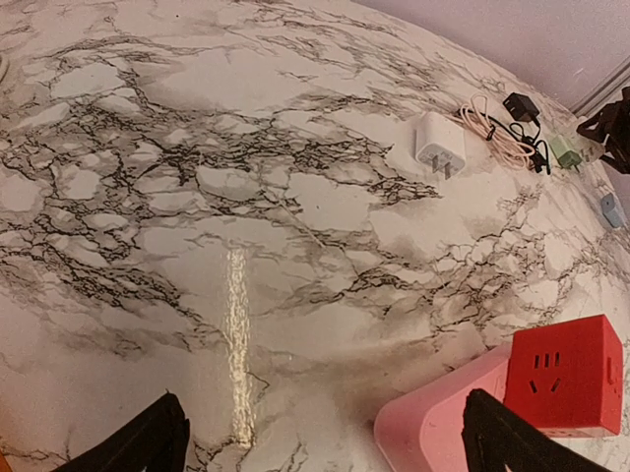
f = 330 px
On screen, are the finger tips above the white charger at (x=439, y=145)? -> No.
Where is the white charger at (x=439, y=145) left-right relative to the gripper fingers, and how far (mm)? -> It comes to 91 mm to the right.
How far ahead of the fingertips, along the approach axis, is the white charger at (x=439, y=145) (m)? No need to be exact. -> 0.19 m more.
